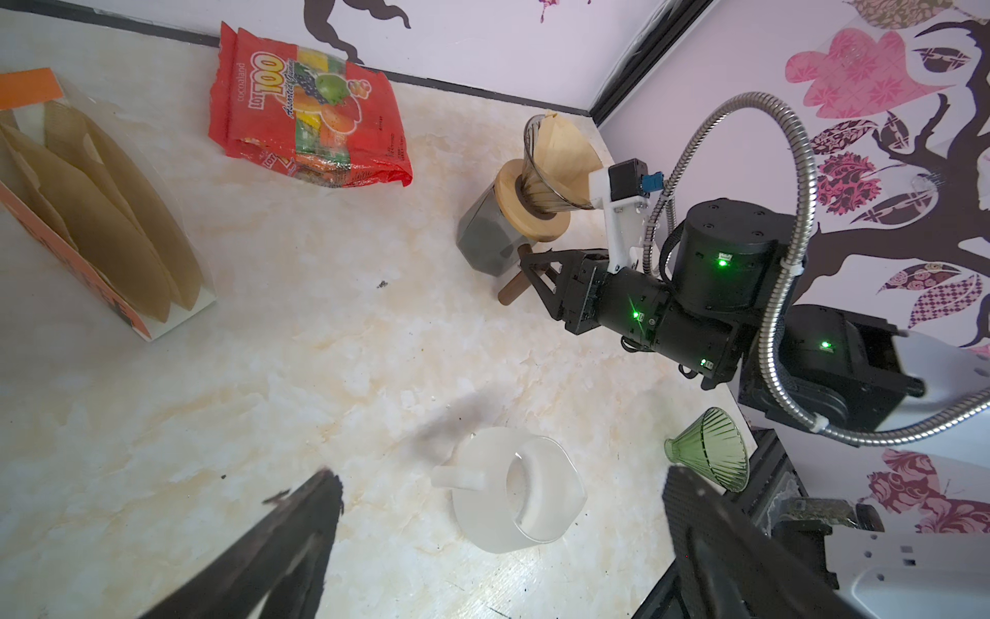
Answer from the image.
Question: If the frosted white cup seen at (x=520, y=495) were slid straight toward the brown coffee filter seen at (x=115, y=248), would it move left or right across the image?
Answer: left

Question: If you scanned the image starting at its left edge, which would you reach last, the frosted white cup seen at (x=520, y=495) or the brown coffee filter seen at (x=115, y=248)?
Answer: the frosted white cup

